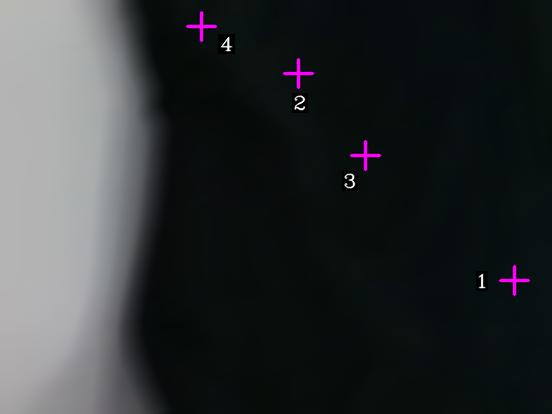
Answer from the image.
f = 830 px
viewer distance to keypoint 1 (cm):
37.4
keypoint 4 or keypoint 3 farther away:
keypoint 3
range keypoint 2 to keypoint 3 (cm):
4.3
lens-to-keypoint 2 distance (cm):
29.0
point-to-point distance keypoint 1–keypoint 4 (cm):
19.6
